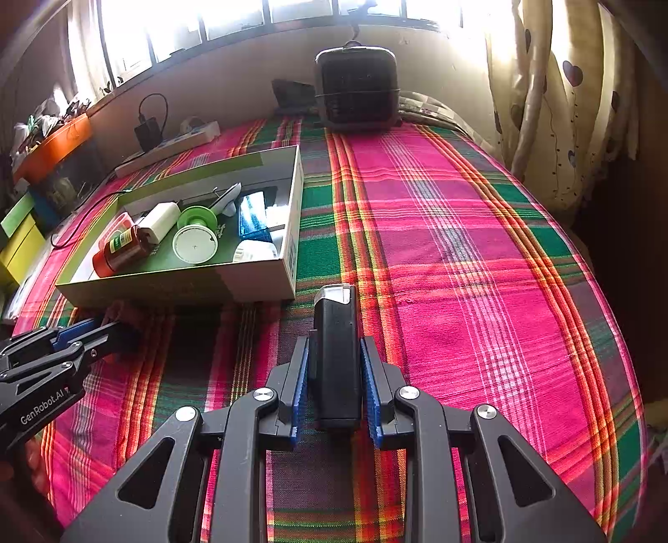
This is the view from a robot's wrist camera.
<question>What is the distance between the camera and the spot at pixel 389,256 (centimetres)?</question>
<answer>16.7cm</answer>
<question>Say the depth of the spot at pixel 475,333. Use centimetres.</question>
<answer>12.6cm</answer>
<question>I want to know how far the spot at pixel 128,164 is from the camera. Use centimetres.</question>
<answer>37.7cm</answer>
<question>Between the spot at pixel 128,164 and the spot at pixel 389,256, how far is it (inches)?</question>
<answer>22.3in</answer>
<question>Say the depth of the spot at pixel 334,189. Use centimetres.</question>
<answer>22.5cm</answer>
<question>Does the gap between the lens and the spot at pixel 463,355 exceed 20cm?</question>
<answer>nope</answer>
